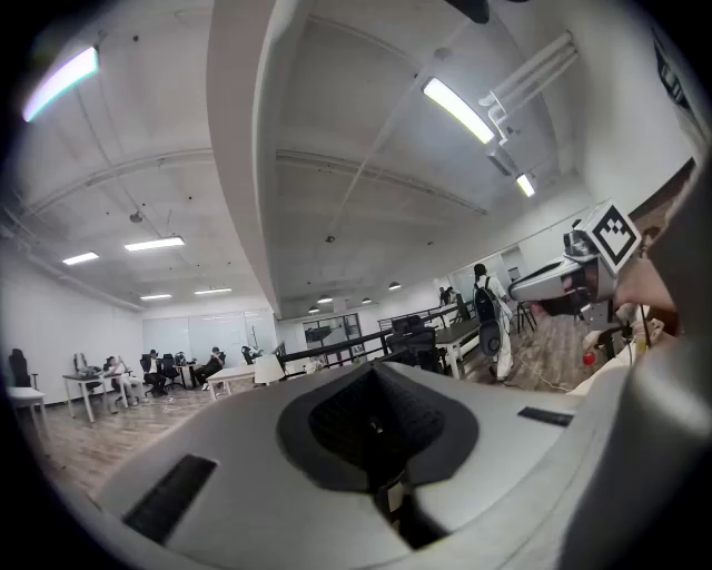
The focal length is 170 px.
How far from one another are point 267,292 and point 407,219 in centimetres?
354.6

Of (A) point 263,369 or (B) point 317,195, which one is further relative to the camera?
(B) point 317,195

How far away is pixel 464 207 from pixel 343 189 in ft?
10.141

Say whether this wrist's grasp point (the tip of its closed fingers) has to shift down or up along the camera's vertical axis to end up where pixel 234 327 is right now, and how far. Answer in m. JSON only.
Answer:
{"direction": "down", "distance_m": 1.336}

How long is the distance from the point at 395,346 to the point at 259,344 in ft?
15.274

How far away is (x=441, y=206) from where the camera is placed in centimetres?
358.0

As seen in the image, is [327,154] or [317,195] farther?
[317,195]

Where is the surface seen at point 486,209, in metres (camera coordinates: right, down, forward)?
(3.475, -2.028, 3.876)

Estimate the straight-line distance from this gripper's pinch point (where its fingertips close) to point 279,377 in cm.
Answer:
112.2

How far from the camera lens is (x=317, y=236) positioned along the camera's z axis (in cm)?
369.0

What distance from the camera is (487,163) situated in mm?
2245

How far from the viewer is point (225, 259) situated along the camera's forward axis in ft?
11.814

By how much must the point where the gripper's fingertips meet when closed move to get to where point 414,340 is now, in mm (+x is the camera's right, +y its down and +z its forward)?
(493, 515, 1438)

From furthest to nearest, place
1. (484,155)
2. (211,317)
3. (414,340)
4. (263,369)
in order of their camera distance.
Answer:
(211,317) > (484,155) > (414,340) > (263,369)

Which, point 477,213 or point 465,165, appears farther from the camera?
point 477,213

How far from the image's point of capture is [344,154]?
5.912 ft

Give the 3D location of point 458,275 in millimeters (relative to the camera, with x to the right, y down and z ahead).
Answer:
(3162, -210, 5095)

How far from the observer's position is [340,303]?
19.236 ft

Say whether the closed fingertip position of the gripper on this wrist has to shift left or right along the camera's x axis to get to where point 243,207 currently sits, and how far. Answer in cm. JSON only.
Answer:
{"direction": "left", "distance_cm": 85.3}

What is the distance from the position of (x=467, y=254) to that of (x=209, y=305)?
26.589 feet

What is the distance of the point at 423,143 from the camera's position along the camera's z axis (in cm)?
183.9

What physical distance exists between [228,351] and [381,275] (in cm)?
562.9

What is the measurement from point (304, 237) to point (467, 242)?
4749 millimetres

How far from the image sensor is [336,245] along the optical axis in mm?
4292

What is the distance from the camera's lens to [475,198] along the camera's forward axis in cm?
330.6

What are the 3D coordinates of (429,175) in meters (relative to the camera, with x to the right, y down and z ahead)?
(1.138, -1.815, 2.462)

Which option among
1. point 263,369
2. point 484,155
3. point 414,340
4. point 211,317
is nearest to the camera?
point 263,369
